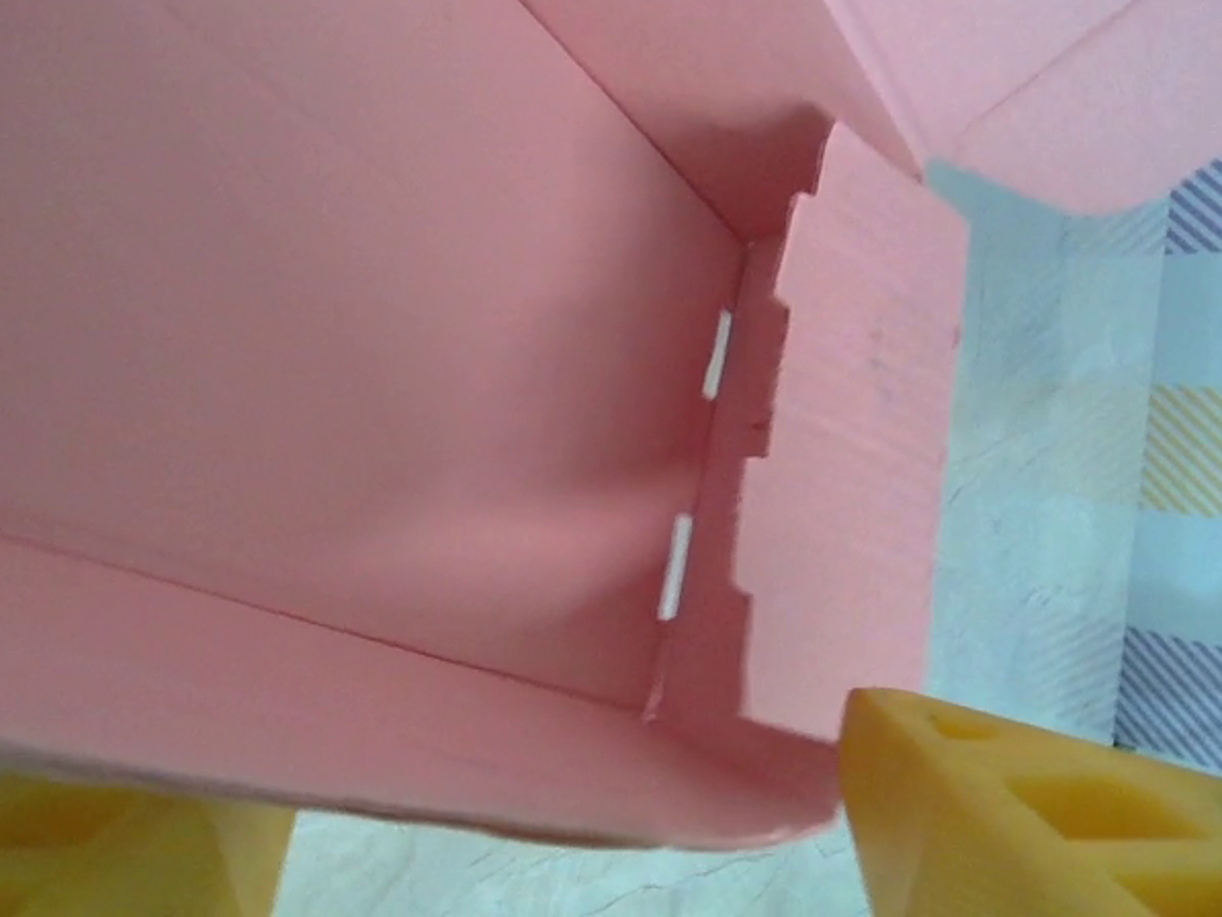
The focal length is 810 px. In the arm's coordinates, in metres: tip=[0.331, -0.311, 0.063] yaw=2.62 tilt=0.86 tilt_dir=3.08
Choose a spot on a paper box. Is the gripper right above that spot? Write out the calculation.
Paper box: pixel (348, 477)
Spot straight below the gripper: (391, 655)
Gap right in the image ≈ -0.003 m
Gap up in the image ≈ 0.027 m
Image right, in the arm's axes = (cos(yaw), sin(yaw)) = (cos(2.62), sin(2.62)) = (-0.867, 0.498)
Image up, in the arm's axes = (-sin(yaw), cos(yaw)) = (-0.498, -0.867)
Move = gap right · image right + gap up · image up = -0.003 · (-0.867, 0.498) + 0.027 · (-0.498, -0.867) = (-0.011, -0.025) m
New position = tip + move = (0.331, -0.311) + (-0.011, -0.025) = (0.320, -0.336) m
Distance to move = √((-0.011)² + (-0.025)²) = 0.027 m
Lined up (within 0.02 m)? 0.027 ≥ 0.02, so no
